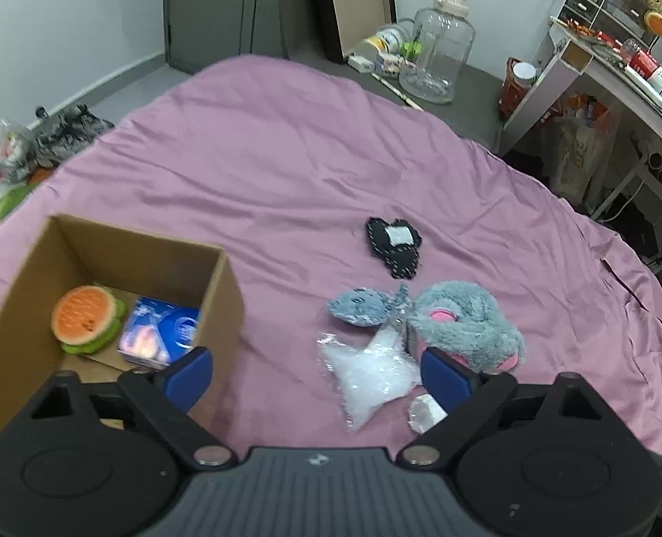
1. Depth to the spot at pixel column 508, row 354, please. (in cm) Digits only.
23.1
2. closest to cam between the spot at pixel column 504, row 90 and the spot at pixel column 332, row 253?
spot at pixel column 332, row 253
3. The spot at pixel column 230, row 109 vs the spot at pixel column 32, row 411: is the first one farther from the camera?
yes
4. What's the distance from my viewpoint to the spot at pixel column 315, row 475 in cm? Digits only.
5.5
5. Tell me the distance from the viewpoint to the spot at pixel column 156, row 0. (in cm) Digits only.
101.5
